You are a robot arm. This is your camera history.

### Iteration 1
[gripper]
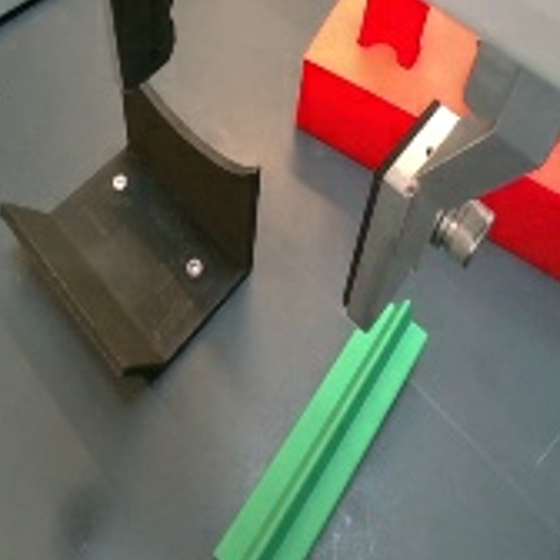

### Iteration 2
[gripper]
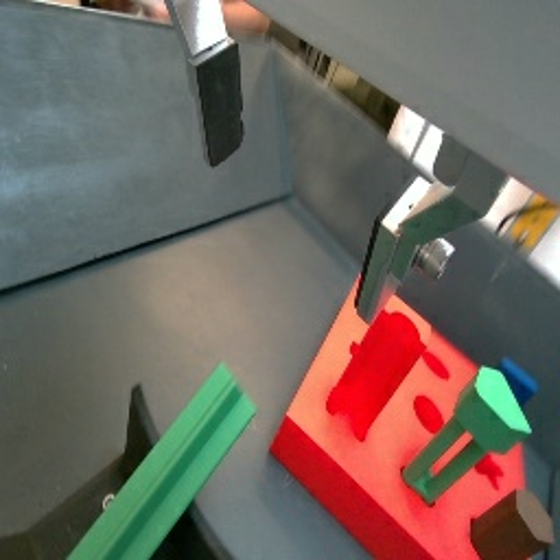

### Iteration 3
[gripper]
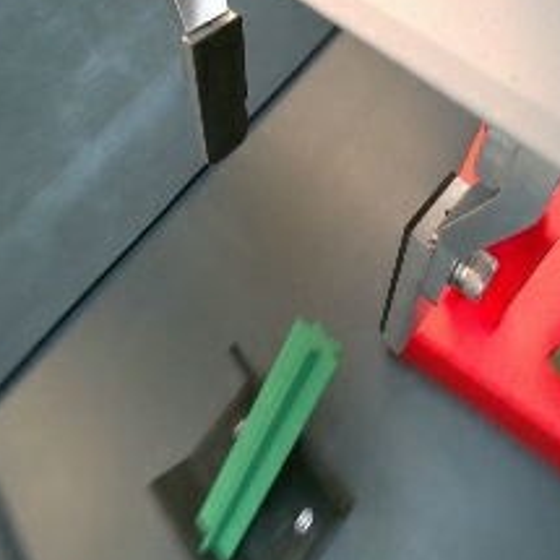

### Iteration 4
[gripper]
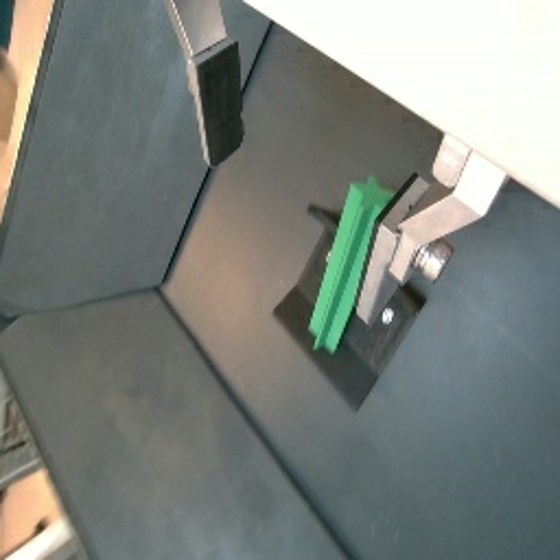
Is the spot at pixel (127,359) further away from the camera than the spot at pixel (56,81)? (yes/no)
yes
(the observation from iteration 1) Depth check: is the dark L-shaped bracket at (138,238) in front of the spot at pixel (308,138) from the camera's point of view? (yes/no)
yes
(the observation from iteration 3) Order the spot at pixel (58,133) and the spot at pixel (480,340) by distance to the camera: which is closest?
the spot at pixel (480,340)
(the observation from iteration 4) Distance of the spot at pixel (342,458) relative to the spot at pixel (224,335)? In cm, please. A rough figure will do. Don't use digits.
nineteen centimetres
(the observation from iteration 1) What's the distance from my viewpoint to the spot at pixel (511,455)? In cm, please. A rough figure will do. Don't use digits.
thirty-one centimetres
